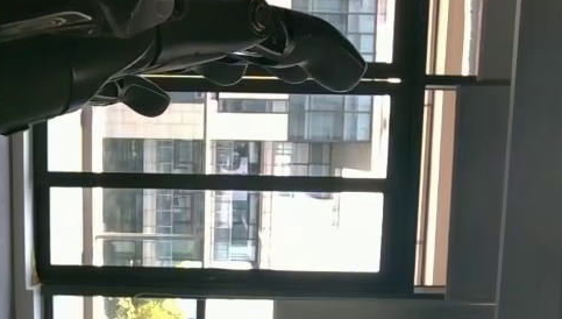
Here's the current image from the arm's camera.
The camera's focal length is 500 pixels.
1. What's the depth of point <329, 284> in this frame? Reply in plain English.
Estimated at 6.7 ft.
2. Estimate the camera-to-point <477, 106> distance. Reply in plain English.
6.5 ft or so.
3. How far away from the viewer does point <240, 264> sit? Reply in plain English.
I'd estimate 6.7 ft.
